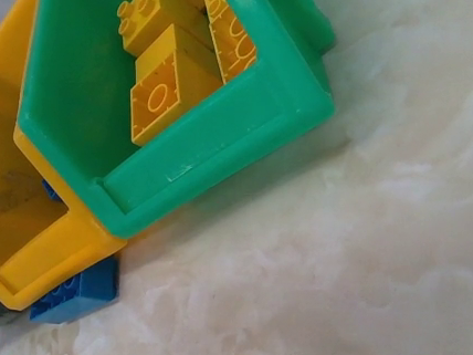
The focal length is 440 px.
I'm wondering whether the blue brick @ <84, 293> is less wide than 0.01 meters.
No

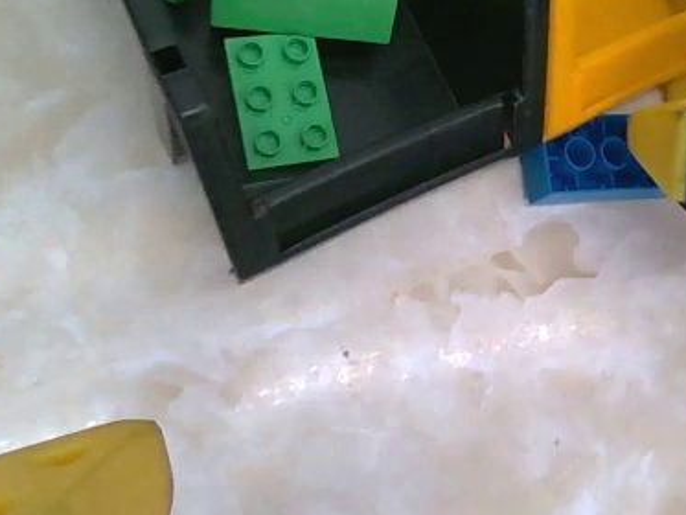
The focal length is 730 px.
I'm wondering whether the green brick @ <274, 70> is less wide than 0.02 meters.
No

